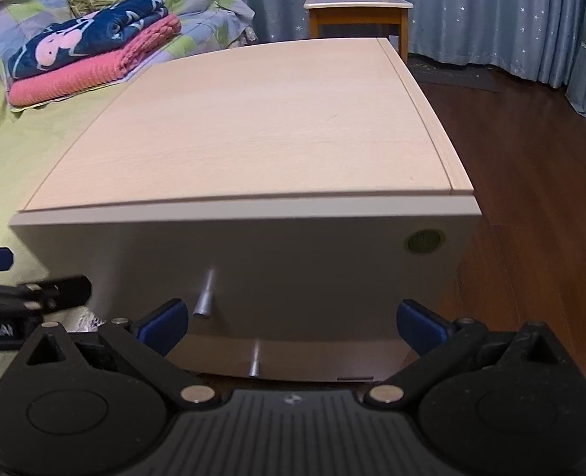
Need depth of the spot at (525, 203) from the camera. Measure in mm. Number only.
827

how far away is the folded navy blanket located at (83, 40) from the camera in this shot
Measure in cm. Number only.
62.7

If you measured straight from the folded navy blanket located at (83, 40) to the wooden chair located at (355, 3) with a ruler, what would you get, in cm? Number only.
96.7

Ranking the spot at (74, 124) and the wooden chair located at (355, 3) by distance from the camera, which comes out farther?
wooden chair located at (355, 3)

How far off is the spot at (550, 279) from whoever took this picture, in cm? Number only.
65.7

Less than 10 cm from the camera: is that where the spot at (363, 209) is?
No.

